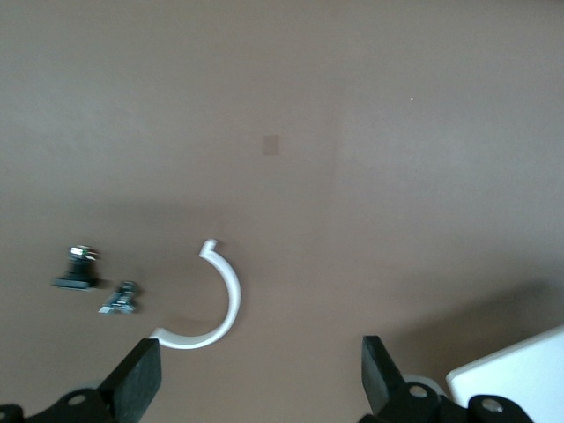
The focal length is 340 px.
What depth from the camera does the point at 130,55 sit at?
1.586ft

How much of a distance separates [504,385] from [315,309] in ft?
0.842

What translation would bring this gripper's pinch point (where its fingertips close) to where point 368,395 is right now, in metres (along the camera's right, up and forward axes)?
(0.044, -0.011, -0.027)

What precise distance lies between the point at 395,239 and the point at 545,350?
0.220 metres

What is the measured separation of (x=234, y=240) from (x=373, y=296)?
0.758 feet

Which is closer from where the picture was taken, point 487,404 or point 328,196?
point 487,404

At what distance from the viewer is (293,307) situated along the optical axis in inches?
21.01

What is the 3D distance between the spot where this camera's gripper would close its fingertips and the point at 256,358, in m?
0.418

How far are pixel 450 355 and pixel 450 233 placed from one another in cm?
20.0

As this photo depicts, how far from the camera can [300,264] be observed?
1.720 feet

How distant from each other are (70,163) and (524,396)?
0.683 metres

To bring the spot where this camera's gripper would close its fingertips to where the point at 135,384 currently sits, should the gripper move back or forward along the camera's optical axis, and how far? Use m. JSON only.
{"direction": "back", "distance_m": 0.040}

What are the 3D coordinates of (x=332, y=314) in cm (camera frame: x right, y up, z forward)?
(7.5, -15.5, 53.4)

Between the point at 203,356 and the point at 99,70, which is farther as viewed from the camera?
the point at 203,356

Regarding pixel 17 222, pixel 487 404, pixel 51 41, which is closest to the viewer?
pixel 487 404

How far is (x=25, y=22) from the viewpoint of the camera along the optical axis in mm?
478

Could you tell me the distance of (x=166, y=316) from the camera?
21.15 inches

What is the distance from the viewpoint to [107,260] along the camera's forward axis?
52.6 cm

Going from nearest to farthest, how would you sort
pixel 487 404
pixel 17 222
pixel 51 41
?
pixel 487 404 < pixel 51 41 < pixel 17 222

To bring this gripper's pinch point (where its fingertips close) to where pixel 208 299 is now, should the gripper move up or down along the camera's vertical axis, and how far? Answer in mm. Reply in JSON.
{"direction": "down", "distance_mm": 69}

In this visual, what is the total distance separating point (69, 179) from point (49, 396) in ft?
1.180

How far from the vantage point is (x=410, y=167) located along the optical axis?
1.647 feet

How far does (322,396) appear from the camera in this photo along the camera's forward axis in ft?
1.815

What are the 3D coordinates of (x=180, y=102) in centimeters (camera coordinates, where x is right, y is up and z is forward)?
(-15.1, 16.3, 49.2)

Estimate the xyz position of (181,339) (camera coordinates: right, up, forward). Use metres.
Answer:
(-0.162, -0.196, 0.536)

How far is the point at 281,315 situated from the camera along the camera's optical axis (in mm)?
536
